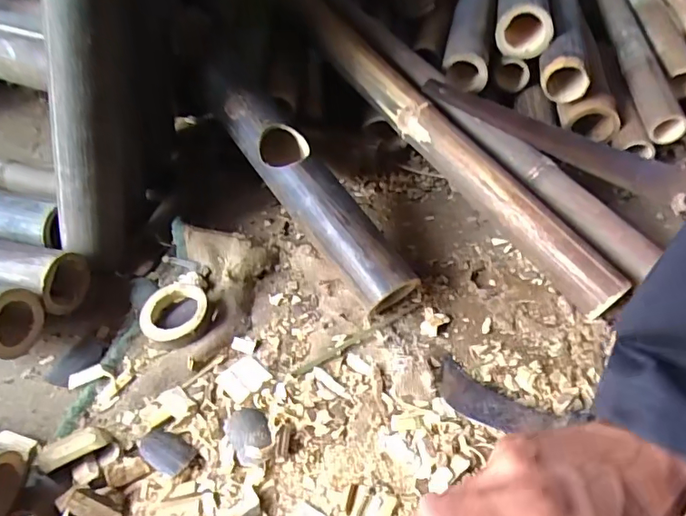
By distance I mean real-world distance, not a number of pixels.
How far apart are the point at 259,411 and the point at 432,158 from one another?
14.97 inches

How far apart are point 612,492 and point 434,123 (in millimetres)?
497

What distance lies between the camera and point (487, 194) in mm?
625

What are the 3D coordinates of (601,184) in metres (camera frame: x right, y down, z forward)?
(0.351, -0.099, 0.705)

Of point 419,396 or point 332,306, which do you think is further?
point 332,306

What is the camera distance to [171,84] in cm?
79.8

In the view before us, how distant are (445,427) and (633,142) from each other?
50.6 cm

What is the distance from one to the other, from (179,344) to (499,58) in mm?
619

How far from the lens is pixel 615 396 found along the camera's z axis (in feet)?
0.948

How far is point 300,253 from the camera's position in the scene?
2.196ft

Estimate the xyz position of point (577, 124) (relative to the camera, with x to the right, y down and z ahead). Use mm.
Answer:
(351, -199, 776)

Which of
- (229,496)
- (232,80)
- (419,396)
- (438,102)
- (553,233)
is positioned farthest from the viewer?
(232,80)

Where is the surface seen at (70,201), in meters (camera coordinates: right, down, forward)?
(-0.311, -0.065, 0.591)

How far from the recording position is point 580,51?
71.4cm

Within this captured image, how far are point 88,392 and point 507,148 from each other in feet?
1.859

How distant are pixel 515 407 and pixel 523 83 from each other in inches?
20.37

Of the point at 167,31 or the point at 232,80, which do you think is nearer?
the point at 167,31

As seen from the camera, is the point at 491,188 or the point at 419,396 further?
the point at 491,188

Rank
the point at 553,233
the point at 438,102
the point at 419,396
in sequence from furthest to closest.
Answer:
the point at 438,102, the point at 553,233, the point at 419,396

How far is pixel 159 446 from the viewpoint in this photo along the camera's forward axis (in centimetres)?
49.1

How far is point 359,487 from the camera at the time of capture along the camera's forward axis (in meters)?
0.477

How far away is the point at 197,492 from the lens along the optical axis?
1.545ft

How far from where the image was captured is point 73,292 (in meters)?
0.612
